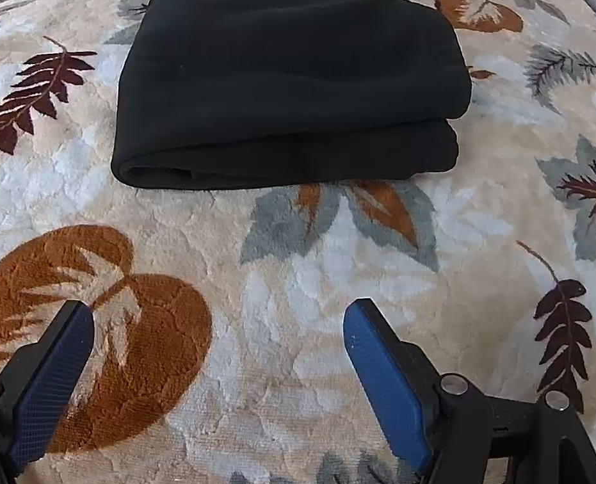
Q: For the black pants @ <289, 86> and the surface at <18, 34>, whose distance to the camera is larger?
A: the surface at <18, 34>
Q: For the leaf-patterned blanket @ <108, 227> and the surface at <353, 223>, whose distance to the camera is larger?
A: the surface at <353, 223>
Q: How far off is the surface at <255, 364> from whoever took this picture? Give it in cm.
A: 17.1 centimetres
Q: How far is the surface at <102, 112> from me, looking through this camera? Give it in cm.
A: 22.5 centimetres
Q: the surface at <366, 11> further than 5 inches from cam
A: yes
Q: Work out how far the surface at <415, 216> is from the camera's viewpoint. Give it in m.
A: 0.227 metres
